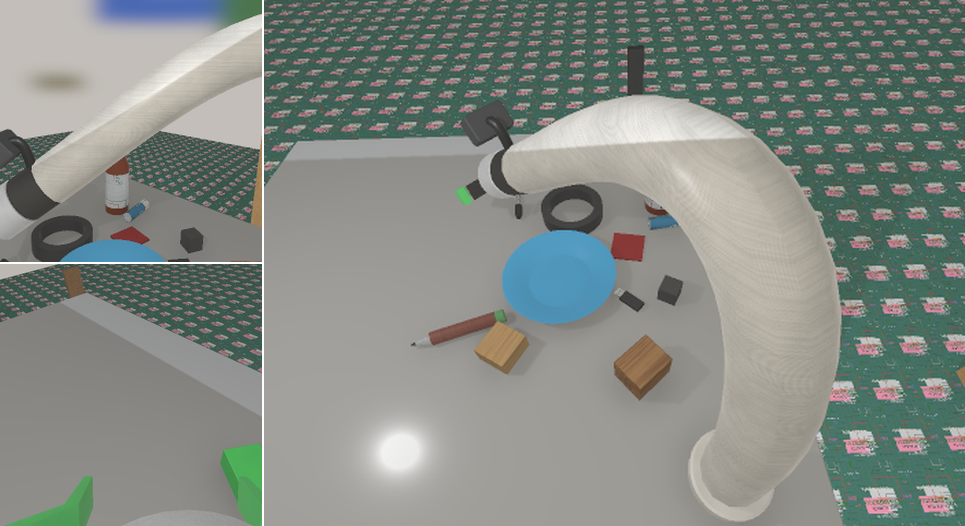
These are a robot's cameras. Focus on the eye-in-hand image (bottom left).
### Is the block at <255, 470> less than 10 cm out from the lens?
no

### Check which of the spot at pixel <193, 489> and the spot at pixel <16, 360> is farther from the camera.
the spot at pixel <16, 360>

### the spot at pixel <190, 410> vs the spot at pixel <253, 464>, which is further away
the spot at pixel <190, 410>

